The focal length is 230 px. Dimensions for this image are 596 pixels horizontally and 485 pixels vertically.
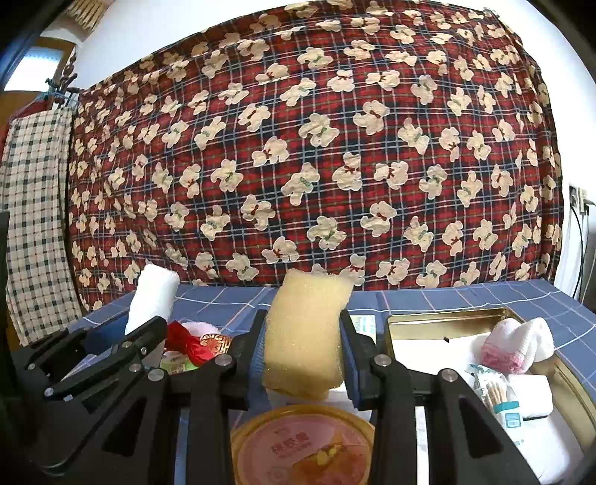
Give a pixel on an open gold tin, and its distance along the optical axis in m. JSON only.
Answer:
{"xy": [443, 315], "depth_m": 0.250}

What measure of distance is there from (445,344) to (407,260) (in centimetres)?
24.3

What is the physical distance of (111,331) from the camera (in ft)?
0.39

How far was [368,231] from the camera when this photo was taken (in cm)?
44.4

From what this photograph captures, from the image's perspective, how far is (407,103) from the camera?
1.156 ft

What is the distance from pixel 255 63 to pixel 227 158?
0.826 feet

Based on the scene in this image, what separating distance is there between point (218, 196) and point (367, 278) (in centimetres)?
36.4

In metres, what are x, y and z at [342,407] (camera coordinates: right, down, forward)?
(0.033, 0.121, 0.153)

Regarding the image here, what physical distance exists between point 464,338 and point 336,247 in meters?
0.30

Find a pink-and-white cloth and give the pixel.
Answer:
(518, 346)

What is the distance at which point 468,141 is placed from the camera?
362mm

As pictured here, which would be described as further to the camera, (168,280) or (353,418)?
(168,280)

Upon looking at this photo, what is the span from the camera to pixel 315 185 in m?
0.42

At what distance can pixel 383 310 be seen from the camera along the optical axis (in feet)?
1.23

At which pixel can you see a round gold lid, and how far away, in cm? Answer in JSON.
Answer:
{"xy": [302, 443], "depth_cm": 10.6}

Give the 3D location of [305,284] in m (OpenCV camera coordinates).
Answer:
(0.003, 0.015, 0.124)

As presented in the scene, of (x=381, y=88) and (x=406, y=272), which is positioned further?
(x=406, y=272)

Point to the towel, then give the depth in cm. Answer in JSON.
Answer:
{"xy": [153, 299], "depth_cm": 14.0}

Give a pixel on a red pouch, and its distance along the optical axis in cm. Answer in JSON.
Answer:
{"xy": [195, 345], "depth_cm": 22.0}

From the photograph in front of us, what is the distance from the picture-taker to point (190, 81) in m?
0.40

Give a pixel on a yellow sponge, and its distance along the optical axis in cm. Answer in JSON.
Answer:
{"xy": [307, 335], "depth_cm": 10.2}

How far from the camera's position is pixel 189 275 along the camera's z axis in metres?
0.55

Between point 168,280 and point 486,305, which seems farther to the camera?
point 486,305
